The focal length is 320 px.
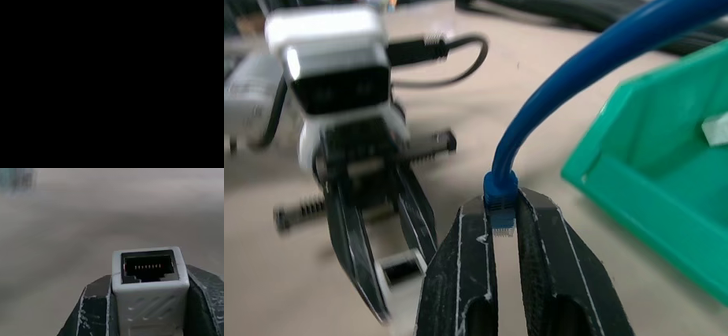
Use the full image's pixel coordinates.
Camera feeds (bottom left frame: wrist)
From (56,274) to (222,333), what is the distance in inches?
3.62

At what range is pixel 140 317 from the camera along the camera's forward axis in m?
0.087

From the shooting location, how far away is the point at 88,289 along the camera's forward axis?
0.084 meters

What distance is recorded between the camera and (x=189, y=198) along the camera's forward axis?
0.726 feet

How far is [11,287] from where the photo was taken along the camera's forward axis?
0.135 meters

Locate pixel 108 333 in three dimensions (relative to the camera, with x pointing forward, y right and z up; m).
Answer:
(0.068, -0.001, -0.017)

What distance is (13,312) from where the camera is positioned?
122 mm

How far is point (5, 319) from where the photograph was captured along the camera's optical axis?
119mm

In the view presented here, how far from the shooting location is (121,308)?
85 mm

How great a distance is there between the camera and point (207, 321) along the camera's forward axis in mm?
68

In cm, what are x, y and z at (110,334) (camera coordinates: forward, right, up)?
(6.9, 0.0, -1.8)

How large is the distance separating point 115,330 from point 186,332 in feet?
0.073
